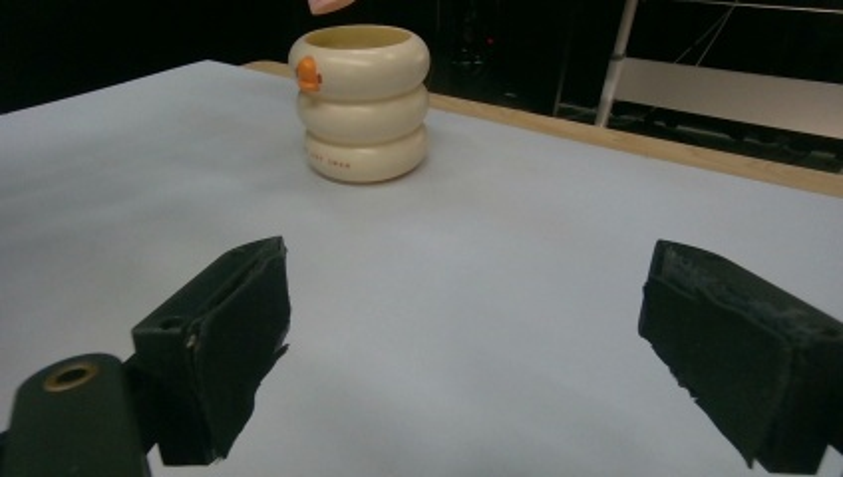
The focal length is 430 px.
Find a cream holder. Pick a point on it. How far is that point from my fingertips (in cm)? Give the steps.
Where the fingertips would meet: pixel (455, 263), depth ≈ 11.2 cm
Cream holder: pixel (360, 64), depth ≈ 28.1 cm
Ahead = object depth − fingertip depth = 28.1 − 11.2 = 16.9 cm
Right of the fingertips ≈ -4.8 cm
Down from the fingertips ≈ -12.0 cm
Distance = √(ahead² + right² + down²) = √(16.9² + (-4.8)² + (-12.0)²) = 21.3 cm
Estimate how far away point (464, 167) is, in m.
0.36
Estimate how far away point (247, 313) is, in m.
0.07
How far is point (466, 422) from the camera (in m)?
0.18
